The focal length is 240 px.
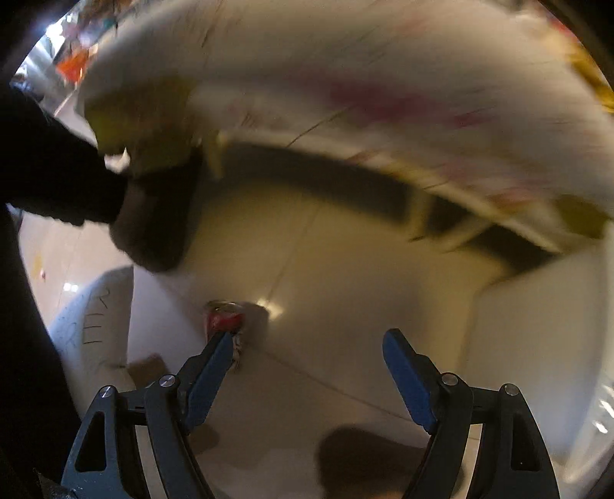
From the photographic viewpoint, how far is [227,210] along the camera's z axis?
1.221 feet

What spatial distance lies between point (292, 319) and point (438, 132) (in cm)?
29.3

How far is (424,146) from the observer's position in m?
0.135

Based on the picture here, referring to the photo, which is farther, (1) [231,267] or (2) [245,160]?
(2) [245,160]

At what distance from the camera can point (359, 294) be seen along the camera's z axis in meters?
0.333

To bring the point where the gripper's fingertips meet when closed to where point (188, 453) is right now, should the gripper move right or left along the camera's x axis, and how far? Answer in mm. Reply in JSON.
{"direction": "left", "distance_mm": 33}

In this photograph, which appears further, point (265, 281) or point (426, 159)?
point (265, 281)

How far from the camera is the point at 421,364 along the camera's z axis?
0.270 ft

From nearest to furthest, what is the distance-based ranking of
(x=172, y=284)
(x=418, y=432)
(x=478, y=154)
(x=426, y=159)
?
(x=478, y=154), (x=426, y=159), (x=418, y=432), (x=172, y=284)

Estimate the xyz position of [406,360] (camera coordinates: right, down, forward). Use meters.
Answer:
(0.041, 0.037, 0.087)

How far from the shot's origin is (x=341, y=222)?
354 mm

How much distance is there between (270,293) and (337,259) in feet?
0.358

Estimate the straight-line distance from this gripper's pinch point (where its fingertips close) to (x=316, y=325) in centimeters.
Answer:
20.9

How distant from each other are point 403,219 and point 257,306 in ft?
0.861

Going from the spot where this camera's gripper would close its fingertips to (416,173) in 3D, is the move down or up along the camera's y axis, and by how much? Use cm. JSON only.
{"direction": "up", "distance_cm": 11.7}

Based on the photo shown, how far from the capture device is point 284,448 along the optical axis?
0.961 ft

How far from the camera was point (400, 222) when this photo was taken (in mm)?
345

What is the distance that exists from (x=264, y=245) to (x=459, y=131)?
30.4cm

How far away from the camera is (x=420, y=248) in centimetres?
33.5

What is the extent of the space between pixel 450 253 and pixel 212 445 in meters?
0.507

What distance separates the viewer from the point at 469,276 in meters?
0.319

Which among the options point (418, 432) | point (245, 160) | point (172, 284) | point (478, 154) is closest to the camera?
point (478, 154)

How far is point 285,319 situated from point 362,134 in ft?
0.869

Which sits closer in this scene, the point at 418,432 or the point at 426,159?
the point at 426,159

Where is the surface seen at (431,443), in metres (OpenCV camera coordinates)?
(0.036, 0.050, 0.047)

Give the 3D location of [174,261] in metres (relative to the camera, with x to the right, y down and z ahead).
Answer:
(-0.231, -0.014, 0.363)

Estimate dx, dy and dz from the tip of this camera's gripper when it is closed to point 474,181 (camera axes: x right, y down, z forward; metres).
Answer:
(0.131, -0.107, 0.015)
